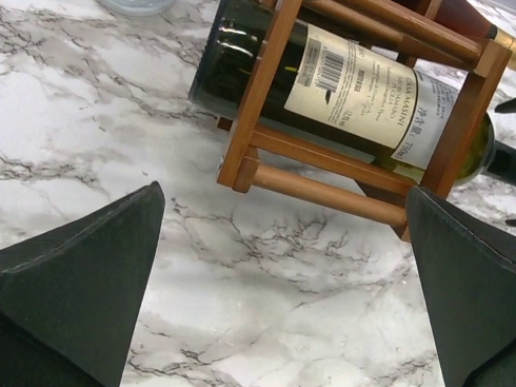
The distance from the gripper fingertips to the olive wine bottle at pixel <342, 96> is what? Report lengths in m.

0.110

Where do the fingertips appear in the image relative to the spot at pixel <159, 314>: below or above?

above

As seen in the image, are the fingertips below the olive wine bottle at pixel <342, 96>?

yes

